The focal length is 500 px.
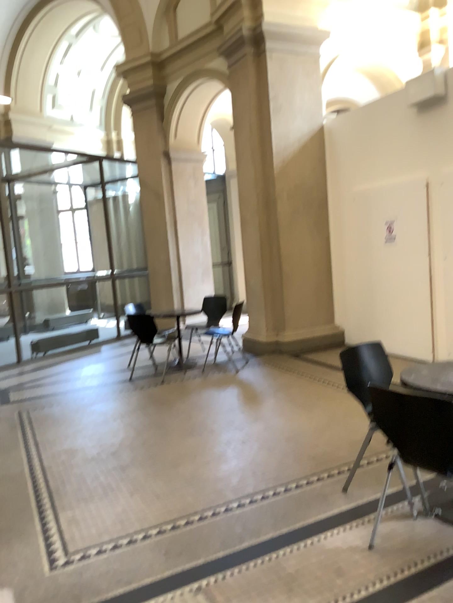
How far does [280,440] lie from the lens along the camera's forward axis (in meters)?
3.76

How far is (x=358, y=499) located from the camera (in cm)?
280

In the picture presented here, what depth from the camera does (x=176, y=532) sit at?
266 centimetres

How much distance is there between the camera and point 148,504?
2.97 m

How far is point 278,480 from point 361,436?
0.94 metres

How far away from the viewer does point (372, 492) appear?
2859 millimetres

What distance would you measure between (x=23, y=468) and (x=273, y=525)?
1.97 m

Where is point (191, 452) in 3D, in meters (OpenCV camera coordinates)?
(-0.27, 1.12, 3.68)

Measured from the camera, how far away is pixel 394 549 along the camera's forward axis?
7.71 feet

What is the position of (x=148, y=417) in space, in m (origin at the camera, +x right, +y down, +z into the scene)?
(-0.72, 1.07, 4.55)

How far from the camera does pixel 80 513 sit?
2.91m

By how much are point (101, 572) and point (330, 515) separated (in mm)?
1189

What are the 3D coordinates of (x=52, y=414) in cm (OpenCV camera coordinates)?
(-168, 110, 480)

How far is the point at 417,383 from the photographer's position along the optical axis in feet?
8.41

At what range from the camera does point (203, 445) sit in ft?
12.5
